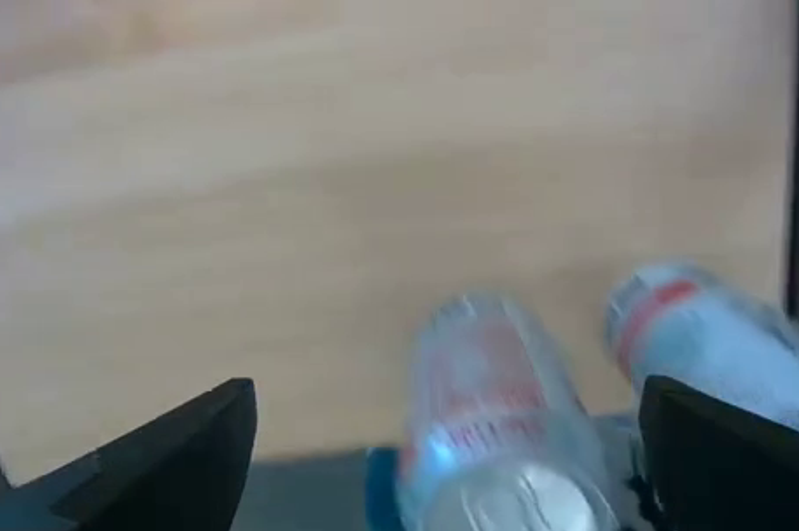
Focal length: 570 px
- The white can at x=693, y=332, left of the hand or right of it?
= right
